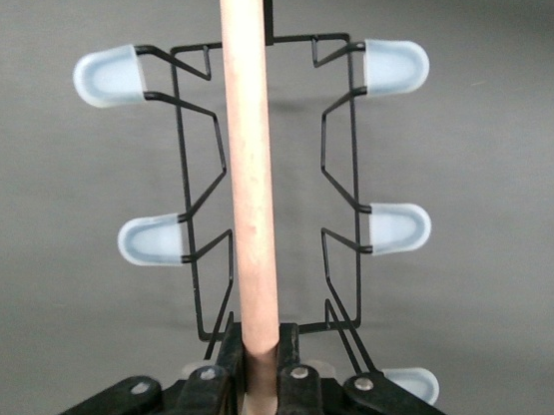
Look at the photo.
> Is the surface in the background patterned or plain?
Plain
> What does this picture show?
A light wooden rod stands upright in front of a bent black wire frame with pale translucent tips, against a plain grey background, with black gripper parts at the bottom.
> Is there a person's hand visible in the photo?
No, there isn't.
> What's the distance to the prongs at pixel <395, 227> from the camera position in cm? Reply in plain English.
I'd say 15.6 centimetres.
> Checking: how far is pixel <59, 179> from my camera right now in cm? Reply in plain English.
Roughly 38.5 centimetres from the viewpoint.
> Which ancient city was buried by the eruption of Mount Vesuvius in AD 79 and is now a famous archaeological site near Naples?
Pompeii was buried by the eruption of Mount Vesuvius in AD 79.
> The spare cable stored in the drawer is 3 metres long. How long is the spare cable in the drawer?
The spare cable is 3 metres long.
